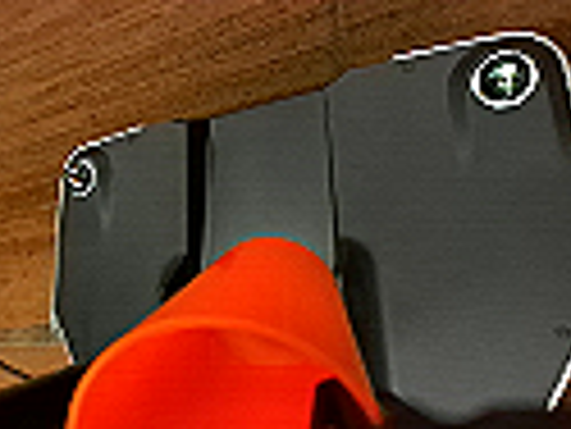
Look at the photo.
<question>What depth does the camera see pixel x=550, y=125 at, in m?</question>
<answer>That's 0.366 meters.</answer>
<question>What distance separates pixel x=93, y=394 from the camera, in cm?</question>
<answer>Depth: 9.9 centimeters.</answer>
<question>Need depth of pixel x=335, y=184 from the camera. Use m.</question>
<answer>I'd estimate 0.438 meters.</answer>
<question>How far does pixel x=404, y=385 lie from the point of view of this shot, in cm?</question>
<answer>I'd estimate 38.1 centimeters.</answer>
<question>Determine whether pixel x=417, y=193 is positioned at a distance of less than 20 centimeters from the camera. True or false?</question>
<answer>False.</answer>
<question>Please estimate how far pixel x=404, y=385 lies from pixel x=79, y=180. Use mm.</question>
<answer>roughly 504 millimeters</answer>
